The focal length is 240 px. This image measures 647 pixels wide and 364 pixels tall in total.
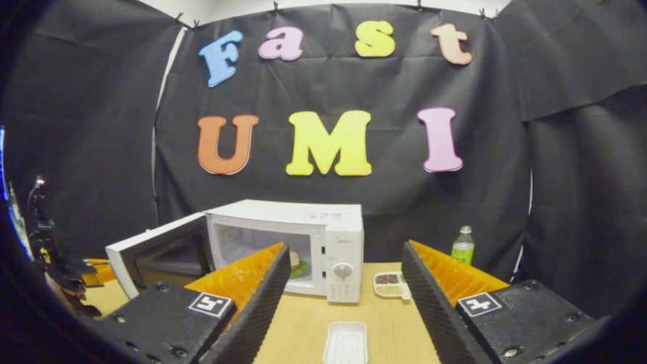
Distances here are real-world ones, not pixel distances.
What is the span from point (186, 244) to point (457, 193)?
3.019ft

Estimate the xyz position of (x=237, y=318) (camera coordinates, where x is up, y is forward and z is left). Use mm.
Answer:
(-63, 72, 35)

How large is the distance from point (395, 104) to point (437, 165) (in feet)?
1.061

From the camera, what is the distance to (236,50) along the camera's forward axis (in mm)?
884

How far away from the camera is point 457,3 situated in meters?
0.760

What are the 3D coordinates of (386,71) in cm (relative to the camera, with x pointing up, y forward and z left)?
(52.4, 85.0, -26.5)

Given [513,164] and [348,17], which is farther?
[348,17]

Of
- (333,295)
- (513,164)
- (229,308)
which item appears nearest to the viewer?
(229,308)

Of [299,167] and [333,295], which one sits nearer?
[333,295]

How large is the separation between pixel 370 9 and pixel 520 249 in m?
1.493

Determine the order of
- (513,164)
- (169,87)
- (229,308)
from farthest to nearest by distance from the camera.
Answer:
(169,87), (513,164), (229,308)

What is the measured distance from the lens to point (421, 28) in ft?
2.635

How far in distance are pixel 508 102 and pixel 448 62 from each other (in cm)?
33.8

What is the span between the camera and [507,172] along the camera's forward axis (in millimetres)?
714

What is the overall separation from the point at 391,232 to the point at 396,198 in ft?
0.505

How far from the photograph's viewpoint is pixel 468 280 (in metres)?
0.088

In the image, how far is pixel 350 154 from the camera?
898 mm

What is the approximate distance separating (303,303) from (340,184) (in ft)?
1.739

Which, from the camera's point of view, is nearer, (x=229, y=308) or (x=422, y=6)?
(x=229, y=308)

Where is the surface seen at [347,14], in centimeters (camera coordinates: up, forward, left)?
(93.7, 86.8, -10.2)

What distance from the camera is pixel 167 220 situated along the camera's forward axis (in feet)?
2.929

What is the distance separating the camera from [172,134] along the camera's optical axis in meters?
0.890

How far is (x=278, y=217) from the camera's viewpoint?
596 mm
